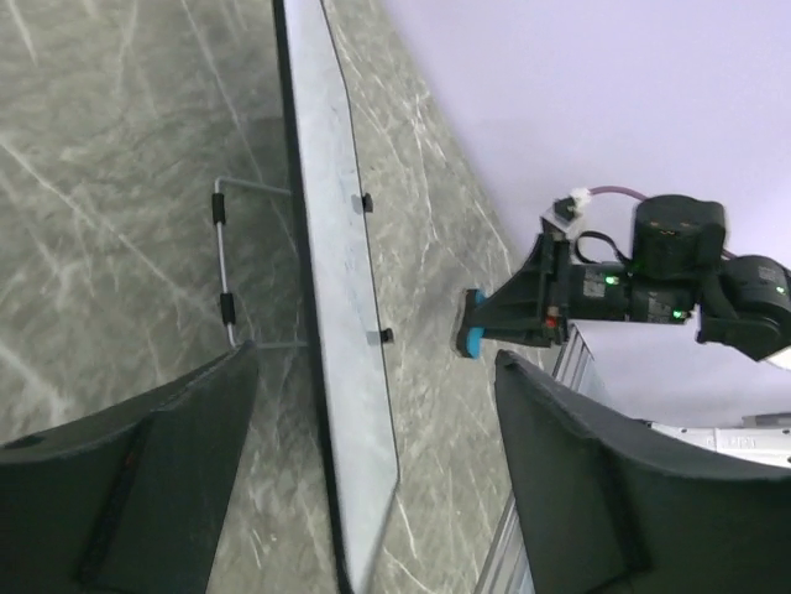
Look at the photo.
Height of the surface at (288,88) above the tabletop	212 mm.
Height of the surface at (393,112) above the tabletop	0 mm.
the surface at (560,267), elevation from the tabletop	184 mm.
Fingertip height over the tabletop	263 mm.
